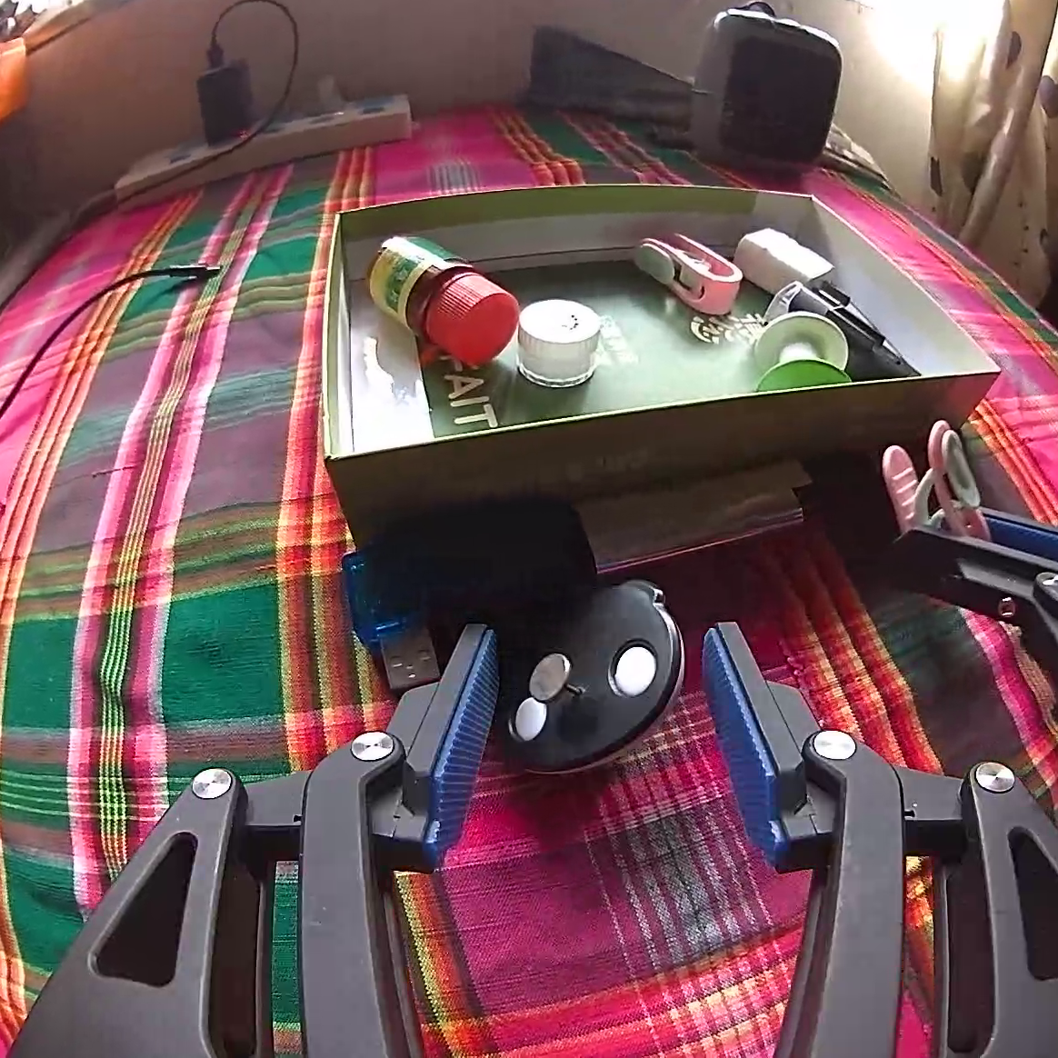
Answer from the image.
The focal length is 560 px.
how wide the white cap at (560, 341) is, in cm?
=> around 2.7 cm
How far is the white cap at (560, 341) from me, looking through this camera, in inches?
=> around 6.7 in
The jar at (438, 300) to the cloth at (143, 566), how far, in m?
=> around 0.127 m
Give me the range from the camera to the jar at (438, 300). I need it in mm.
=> around 169 mm
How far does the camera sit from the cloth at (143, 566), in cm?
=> around 12.7 cm
